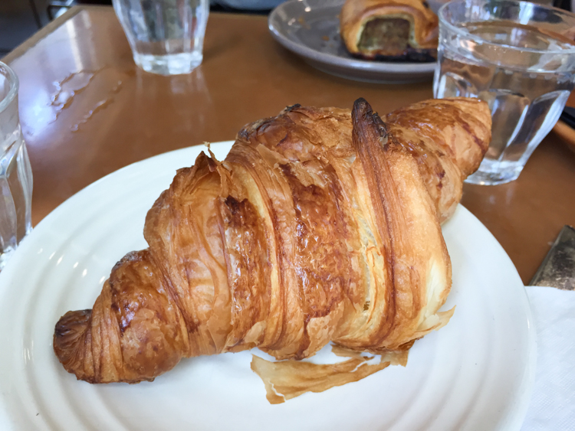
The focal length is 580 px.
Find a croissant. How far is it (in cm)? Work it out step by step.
Pixel: (290, 245)
Edges: (57, 355), (486, 147)
Apparent size = sqrt((486 - 57)^2 + (355 - 147)^2) = 477 px
Physical size ≈ 16.0 cm
Depth = focal length * physical size / apparent size = 580 * 16.0 / 477 = 19.5 cm
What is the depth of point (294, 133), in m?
0.21
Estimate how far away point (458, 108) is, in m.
0.25
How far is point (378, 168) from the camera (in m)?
0.20
